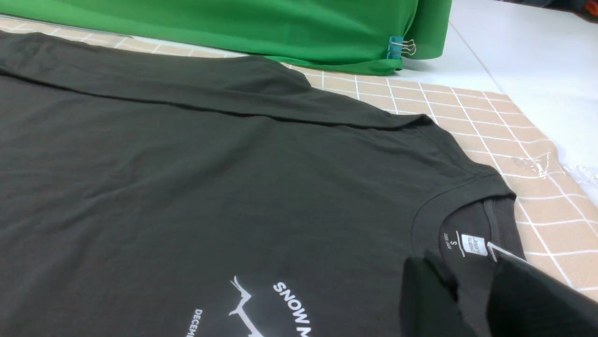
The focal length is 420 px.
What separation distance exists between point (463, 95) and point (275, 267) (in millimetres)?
434

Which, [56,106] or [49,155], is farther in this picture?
[56,106]

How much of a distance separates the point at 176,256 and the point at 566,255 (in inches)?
12.57

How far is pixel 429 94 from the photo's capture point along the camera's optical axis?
0.604 metres

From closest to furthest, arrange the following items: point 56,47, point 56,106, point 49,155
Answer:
1. point 49,155
2. point 56,106
3. point 56,47

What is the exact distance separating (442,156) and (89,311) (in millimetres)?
361

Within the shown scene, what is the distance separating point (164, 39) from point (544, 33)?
2.758 ft

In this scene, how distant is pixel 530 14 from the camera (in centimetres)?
112.6

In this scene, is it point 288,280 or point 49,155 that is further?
point 49,155

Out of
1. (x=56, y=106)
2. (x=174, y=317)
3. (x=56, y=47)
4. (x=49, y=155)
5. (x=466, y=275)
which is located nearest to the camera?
(x=174, y=317)

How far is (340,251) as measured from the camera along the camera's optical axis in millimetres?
335

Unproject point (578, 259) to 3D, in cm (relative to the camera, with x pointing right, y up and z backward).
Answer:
(22.8, -7.0, -35.8)

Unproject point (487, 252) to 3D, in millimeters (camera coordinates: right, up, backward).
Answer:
(146, -62, -347)

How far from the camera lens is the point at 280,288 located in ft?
0.977

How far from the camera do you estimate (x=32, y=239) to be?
0.993ft

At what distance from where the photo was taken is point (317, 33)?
0.617 metres

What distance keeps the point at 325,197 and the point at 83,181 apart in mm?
209

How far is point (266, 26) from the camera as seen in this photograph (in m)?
0.616

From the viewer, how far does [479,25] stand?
3.164 feet

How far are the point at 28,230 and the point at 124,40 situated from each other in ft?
1.315

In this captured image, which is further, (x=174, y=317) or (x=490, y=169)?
(x=490, y=169)

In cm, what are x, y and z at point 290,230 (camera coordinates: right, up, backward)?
(-1.4, -4.4, -34.7)

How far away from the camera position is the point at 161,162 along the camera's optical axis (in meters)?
0.397
